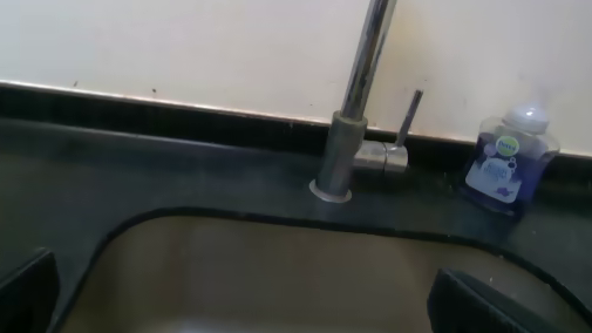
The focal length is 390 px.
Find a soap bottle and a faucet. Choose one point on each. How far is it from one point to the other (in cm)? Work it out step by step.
Soap bottle: pixel (517, 148), depth ≈ 42.9 cm
Faucet: pixel (351, 153), depth ≈ 41.1 cm
Difference across the image ≈ 19.4 cm
Depth difference = 42.9 - 41.1 = 1.8 cm
Total distance = √(difference across the image² + depth difference²) = √(19.4² + 1.8²) = 19.5 cm
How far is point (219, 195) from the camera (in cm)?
41.3
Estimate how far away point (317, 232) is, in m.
0.40
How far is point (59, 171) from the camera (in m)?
0.41
